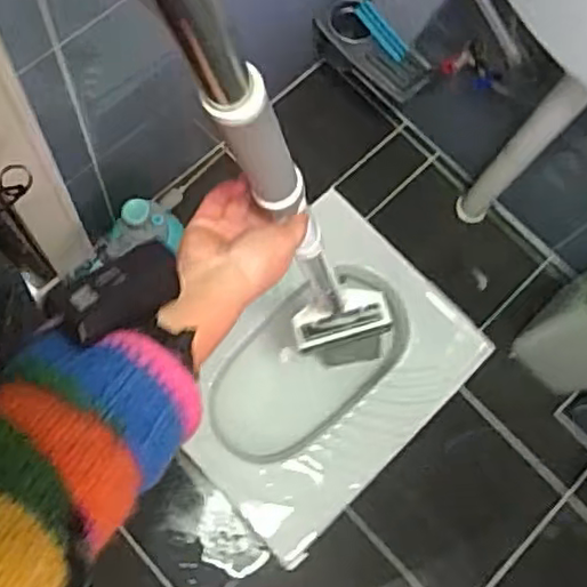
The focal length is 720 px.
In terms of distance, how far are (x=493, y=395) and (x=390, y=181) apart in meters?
0.458

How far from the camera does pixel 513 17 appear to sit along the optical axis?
98.8cm

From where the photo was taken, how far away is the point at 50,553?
285 mm

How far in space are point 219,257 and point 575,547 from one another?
4.167ft

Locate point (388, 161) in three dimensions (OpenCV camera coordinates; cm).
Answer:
(19.1, -27.4, 146.6)

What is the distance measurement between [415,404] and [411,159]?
48.7 centimetres

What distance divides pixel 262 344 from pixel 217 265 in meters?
0.972

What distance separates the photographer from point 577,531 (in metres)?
1.485

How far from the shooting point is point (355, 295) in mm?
1052

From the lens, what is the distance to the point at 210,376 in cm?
130.8

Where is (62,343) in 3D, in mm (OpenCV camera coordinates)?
(-119, 24, 364)

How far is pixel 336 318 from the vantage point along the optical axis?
1051mm

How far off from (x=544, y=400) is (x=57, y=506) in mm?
1227

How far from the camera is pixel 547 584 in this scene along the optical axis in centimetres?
145.3

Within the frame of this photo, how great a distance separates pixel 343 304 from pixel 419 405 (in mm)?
381

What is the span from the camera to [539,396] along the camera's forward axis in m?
1.383

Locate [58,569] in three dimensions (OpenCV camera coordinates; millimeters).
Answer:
(-92, 107, 286)

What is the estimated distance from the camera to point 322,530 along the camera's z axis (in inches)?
50.65
